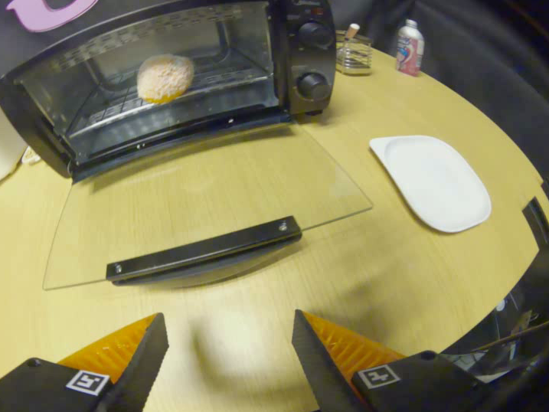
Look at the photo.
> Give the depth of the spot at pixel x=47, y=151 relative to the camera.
0.177 m.
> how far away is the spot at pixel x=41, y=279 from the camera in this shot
0.173 m.
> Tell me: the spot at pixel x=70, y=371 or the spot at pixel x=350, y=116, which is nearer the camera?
The spot at pixel x=70, y=371.
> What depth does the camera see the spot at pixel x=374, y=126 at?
0.294 m.
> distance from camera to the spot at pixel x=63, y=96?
0.190 m.
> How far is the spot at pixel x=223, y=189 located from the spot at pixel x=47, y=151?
0.201 m.
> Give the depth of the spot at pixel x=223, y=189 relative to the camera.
0.234 m.
